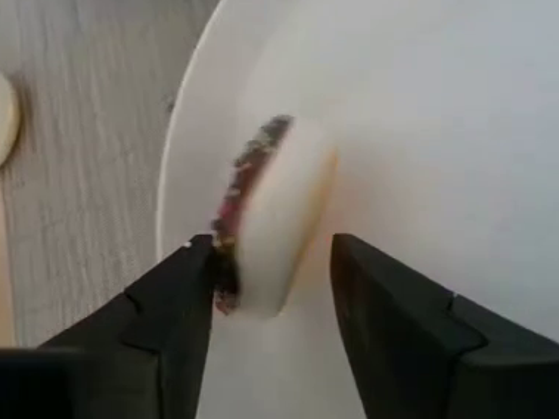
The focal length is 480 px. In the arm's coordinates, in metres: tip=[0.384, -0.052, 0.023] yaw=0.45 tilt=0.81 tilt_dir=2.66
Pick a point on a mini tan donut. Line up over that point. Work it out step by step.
Mini tan donut: pixel (264, 213)
Going straight down, the gripper lands at: (277, 257)
Gap right in the picture: about 0.004 m
Gap up in the picture: about 0.008 m
Picture right, in the arm's axes = (cos(yaw), sin(yaw)) = (cos(0.45), sin(0.45)) = (0.900, 0.435)
Picture up, in the arm's axes = (-sin(yaw), cos(yaw)) = (-0.435, 0.900)
Move = gap right * picture right + gap up * picture up = 0.004 * (0.900, 0.435) + 0.008 * (-0.435, 0.900) = (0.000, 0.009) m
Target = tip + move = (0.384, -0.052) + (0.000, 0.009) = (0.384, -0.043) m
Distance to move = sqrt(0.000^2 + 0.009^2) = 0.009 m
Already lined up (within 0.02 m)? 0.009 < 0.02, so yes
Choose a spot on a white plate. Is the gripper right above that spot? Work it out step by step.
White plate: pixel (524, 96)
Going straight down, the gripper lands at: (277, 257)
Gap right in the picture: about 0.054 m
Gap up in the picture: about 0.038 m
Picture right, in the arm's axes = (cos(yaw), sin(yaw)) = (cos(0.45), sin(0.45)) = (0.900, 0.435)
Picture up, in the arm's axes = (-sin(yaw), cos(yaw)) = (-0.435, 0.900)
Move = gap right * picture right + gap up * picture up = 0.054 * (0.900, 0.435) + 0.038 * (-0.435, 0.900) = (0.032, 0.058) m
Target = tip + move = (0.384, -0.052) + (0.032, 0.058) = (0.416, 0.006) m
Distance to move = sqrt(0.032^2 + 0.058^2) = 0.066 m
Lined up (within 0.02 m)? 0.066 >= 0.02, so no
